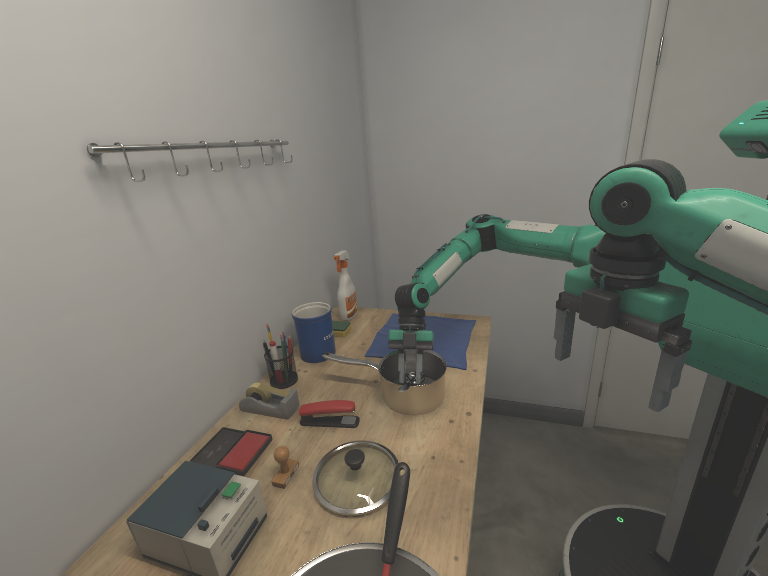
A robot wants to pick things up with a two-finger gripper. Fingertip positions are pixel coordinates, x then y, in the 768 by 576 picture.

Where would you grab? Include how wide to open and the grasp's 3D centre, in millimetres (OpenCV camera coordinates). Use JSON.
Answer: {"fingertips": [[271, 468], [294, 454]], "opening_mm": 51, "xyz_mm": [-206, 353, 751]}

